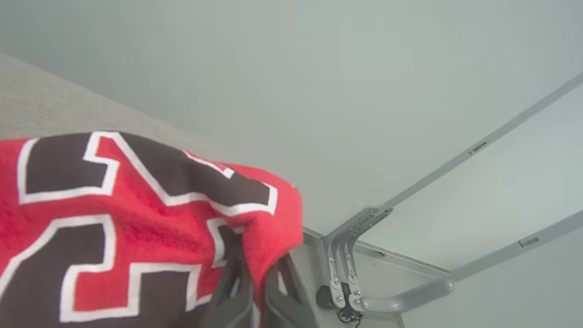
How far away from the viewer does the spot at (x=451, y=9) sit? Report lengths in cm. 60.8 centimeters
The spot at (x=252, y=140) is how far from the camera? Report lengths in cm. 73.0 centimeters
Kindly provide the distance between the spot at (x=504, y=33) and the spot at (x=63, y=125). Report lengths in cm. 69.0 centimeters
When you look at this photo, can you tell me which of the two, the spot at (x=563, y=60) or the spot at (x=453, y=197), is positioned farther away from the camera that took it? The spot at (x=453, y=197)
